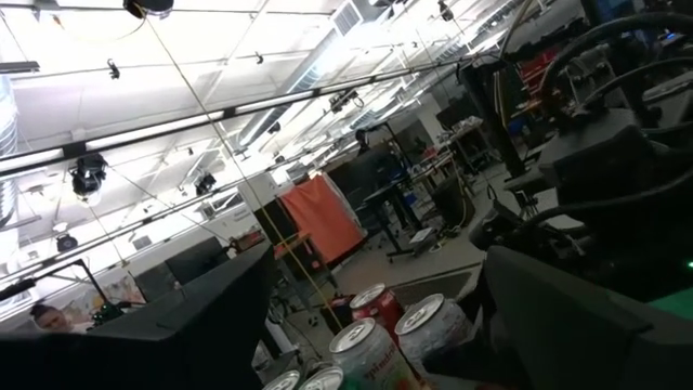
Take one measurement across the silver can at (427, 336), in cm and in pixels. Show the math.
Actual span ≈ 6.4 cm
Edges: (410, 363), (451, 300)
Span in pixels = sqrt((451 - 410)^2 + (363 - 300)^2) = 75 px
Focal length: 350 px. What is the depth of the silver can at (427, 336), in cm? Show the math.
Depth = focal length * actual span / span in pixels = 350 * 6.4 / 75 = 29.9 cm
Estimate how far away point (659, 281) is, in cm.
22.2
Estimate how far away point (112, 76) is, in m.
2.769
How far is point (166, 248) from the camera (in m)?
4.026
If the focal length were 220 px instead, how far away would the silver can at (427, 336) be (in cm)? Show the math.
Depth = focal length * actual span / span in pixels = 220 * 6.4 / 75 = 18.8 cm
